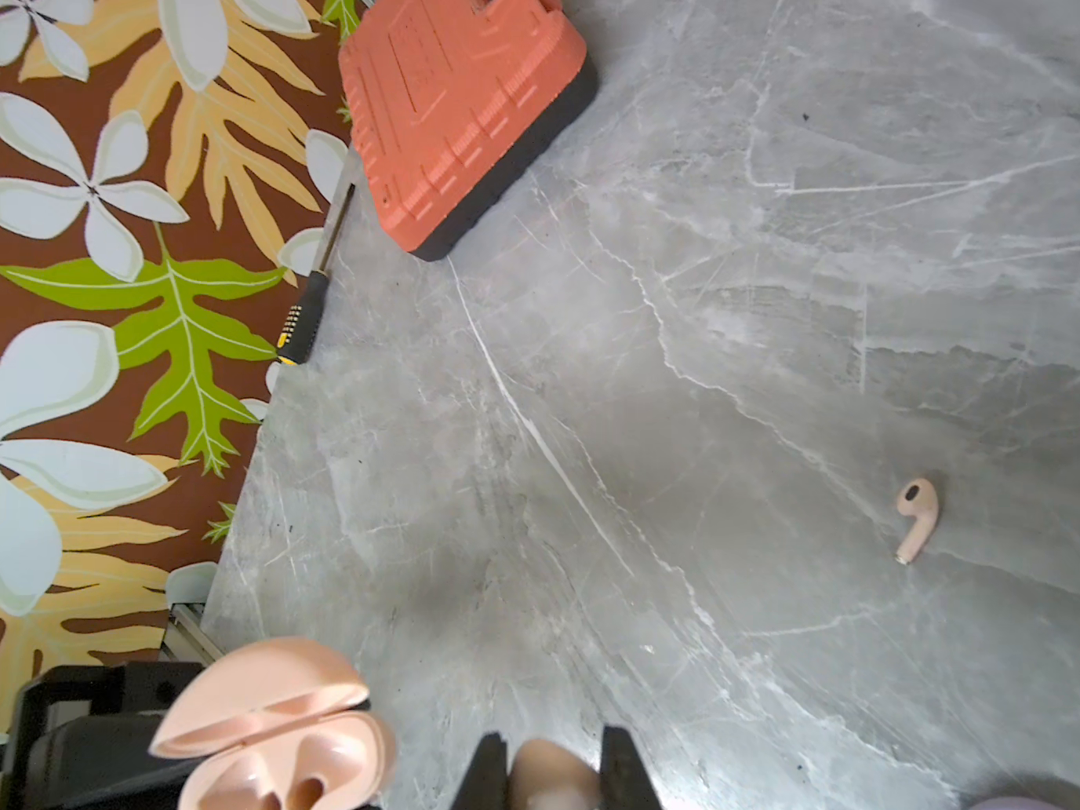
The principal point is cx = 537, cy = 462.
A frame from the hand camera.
<question>Where is the lid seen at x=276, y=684 located with respect to the camera? Answer as x, y, z in cm, with axes x right, y down, z forward.</question>
<answer>[-6.2, 4.8, 12.3]</answer>
<question>Compute the position of the earbud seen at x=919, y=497 relative to the camera in cm. Axis convention: x right, y down, z forward.</question>
<answer>[15.5, 1.4, 21.7]</answer>
